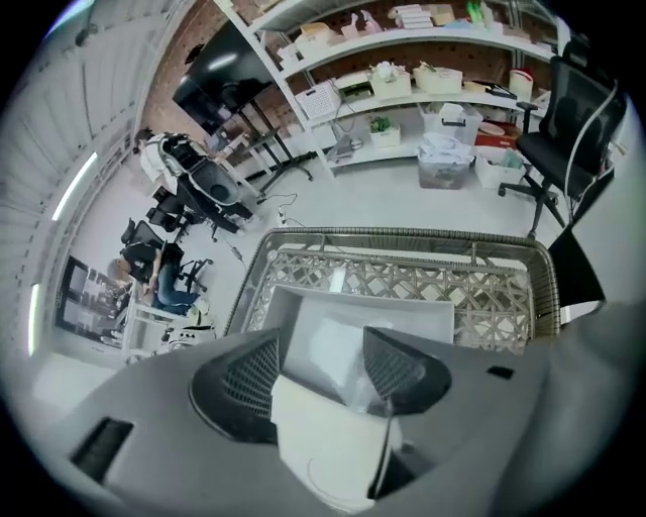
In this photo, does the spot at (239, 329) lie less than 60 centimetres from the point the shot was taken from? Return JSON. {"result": true}
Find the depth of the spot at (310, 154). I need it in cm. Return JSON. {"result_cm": 184.2}
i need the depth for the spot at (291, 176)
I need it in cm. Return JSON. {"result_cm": 185.8}
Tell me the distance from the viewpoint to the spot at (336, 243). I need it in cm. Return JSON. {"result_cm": 33.3}
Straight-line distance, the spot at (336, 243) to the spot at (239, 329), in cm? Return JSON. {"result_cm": 30.7}
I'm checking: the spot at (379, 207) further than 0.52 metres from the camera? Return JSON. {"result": true}
